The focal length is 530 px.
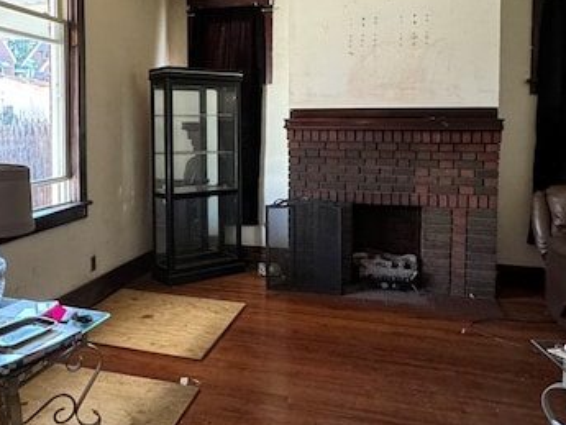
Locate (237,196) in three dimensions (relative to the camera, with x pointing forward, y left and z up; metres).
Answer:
(4.76, 0.43, 0.16)

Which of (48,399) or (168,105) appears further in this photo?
(168,105)

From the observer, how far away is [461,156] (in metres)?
4.36

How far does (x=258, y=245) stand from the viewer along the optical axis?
5087 millimetres

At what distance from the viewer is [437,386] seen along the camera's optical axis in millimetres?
2976

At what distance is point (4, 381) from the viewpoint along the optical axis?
5.72 feet

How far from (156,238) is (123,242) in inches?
12.8

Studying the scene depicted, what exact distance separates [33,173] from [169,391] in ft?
5.24

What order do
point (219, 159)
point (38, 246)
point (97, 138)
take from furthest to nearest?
1. point (219, 159)
2. point (97, 138)
3. point (38, 246)

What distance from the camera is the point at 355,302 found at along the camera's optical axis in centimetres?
420

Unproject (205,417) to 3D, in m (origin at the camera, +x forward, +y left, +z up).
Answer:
(2.52, 0.37, -0.93)

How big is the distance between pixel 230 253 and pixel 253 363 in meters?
1.86

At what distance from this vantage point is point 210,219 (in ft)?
15.5

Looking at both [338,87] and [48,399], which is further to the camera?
[338,87]

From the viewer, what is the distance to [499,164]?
457 centimetres

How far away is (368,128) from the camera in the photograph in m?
4.39

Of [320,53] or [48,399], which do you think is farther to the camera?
[320,53]

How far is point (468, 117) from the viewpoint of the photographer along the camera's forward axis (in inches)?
168

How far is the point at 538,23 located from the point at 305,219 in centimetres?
239

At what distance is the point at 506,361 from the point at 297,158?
83.0 inches

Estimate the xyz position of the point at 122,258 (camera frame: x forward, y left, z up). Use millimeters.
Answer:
(4262, 1328, -375)

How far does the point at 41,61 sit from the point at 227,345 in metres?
2.17

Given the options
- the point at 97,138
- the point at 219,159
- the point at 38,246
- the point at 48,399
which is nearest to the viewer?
the point at 48,399
